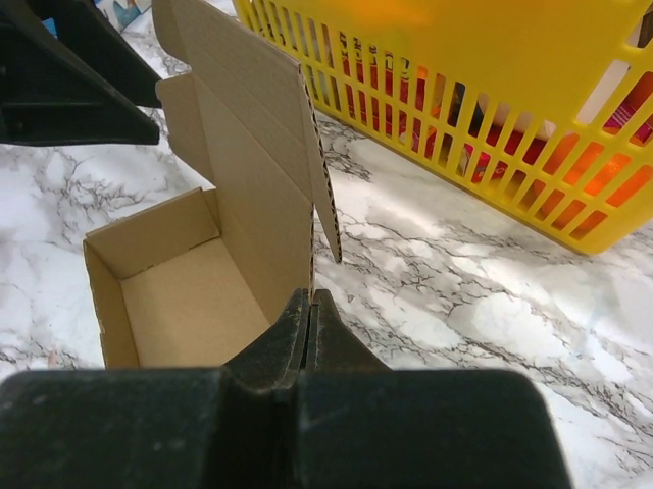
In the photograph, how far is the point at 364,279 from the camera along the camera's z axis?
317 mm

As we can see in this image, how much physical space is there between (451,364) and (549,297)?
0.094 metres

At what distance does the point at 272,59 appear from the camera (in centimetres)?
12.0

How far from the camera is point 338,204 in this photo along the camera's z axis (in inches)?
14.10

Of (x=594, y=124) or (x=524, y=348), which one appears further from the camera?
(x=524, y=348)

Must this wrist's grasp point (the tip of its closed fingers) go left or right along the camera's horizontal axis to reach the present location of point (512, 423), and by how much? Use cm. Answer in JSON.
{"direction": "right", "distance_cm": 2.0}

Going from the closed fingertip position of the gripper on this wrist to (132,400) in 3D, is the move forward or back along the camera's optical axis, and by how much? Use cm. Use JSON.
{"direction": "back", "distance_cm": 11.7}

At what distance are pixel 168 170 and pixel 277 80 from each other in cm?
30.6

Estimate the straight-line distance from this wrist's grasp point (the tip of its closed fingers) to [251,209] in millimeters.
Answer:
89

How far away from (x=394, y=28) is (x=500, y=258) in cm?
18.9

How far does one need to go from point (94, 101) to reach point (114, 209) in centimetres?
16.3

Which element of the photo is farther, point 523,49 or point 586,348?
point 586,348

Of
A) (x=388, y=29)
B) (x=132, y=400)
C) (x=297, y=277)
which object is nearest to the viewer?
(x=132, y=400)

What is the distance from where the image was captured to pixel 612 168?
0.239 metres

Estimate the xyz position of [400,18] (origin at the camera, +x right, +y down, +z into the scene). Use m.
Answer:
(0.046, -0.148, 0.258)

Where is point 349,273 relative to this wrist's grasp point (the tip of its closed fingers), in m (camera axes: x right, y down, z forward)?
(0.022, 0.002, 0.172)

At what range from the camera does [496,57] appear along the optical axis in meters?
0.231

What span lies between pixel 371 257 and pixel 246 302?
0.106 m

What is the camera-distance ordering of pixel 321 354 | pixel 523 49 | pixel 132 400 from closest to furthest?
pixel 132 400 → pixel 321 354 → pixel 523 49

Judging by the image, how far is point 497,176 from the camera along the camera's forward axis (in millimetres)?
321

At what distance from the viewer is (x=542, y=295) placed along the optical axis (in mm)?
300

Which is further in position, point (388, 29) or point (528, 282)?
point (528, 282)

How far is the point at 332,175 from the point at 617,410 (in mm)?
279

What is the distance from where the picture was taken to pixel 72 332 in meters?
0.309

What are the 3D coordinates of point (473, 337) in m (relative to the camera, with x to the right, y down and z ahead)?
(0.104, 0.066, 0.287)

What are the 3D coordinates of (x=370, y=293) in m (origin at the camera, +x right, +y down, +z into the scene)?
(0.032, 0.037, 0.310)

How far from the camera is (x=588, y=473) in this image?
0.782ft
